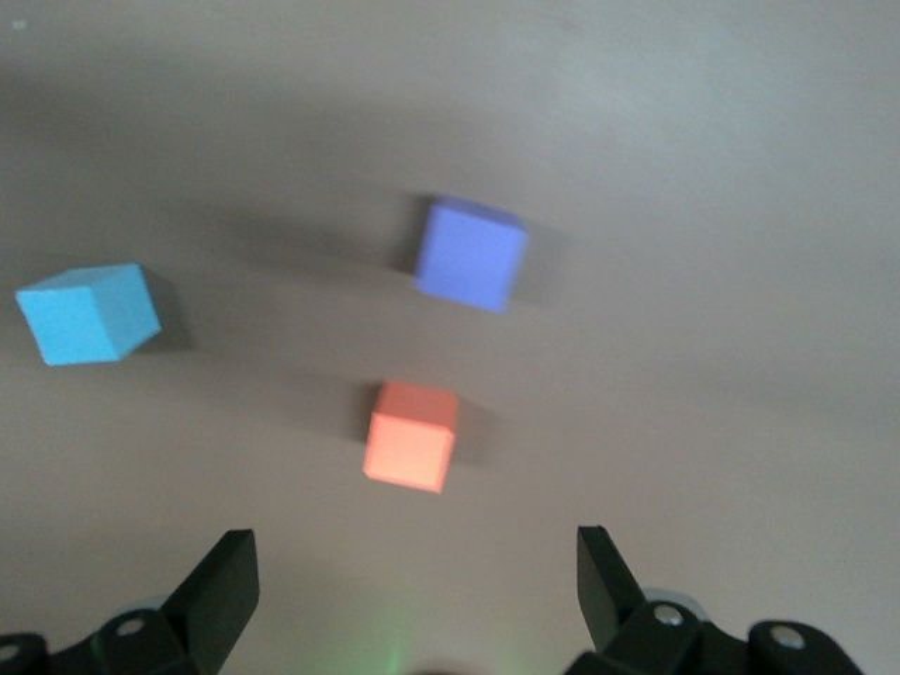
In this photo, the way the orange block near (414, 418) must go, left or right, to reach the blue block near (89, 315) is left.
The answer for where the orange block near (414, 418) is vertically in the image relative to the blue block near (89, 315) is down.
